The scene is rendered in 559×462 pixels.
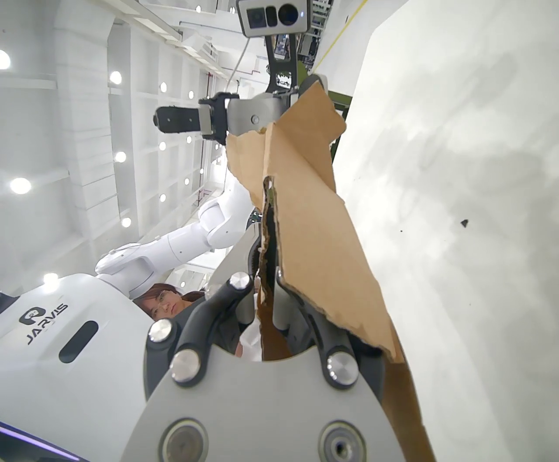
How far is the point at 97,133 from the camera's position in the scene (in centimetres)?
332.1

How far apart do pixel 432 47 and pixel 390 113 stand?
105 millimetres

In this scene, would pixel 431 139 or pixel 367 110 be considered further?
pixel 367 110

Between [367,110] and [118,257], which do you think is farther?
[118,257]

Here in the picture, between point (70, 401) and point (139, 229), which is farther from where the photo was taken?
point (139, 229)

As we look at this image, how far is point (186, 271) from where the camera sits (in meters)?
5.329

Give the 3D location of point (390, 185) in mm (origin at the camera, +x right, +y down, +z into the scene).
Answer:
(182, -57, 325)

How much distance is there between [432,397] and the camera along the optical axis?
7.44 inches

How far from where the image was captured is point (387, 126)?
358mm

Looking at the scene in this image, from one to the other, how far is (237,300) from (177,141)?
6.007m

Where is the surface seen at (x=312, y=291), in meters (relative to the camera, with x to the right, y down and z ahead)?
(0.012, 0.023, 0.068)

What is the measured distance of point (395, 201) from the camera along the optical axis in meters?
0.309

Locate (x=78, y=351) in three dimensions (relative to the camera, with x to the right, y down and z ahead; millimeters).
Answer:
(-297, 197, 279)

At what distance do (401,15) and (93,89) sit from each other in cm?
454.2

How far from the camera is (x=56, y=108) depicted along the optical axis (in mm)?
2783

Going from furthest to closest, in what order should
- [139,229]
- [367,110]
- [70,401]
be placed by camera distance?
[139,229] → [367,110] → [70,401]

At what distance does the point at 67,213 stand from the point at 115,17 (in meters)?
3.375

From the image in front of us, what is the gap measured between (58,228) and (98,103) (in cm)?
219.9

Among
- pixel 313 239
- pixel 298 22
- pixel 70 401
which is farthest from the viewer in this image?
pixel 70 401

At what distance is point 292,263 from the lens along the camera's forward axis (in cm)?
7.1

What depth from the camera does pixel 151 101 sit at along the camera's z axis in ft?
13.393

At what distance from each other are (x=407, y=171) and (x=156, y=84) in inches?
211.01

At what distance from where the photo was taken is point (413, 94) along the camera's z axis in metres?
0.294
